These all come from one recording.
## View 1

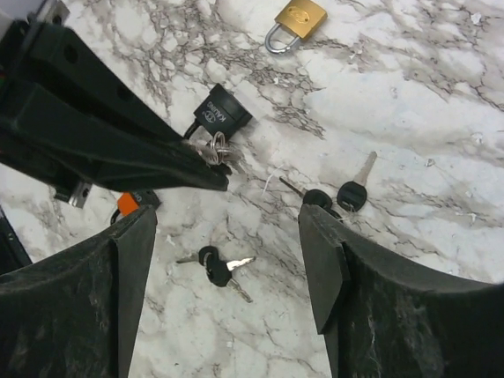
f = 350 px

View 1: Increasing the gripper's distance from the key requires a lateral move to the left.
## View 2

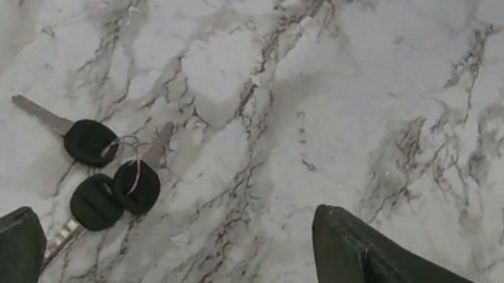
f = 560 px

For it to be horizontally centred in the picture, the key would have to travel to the right.
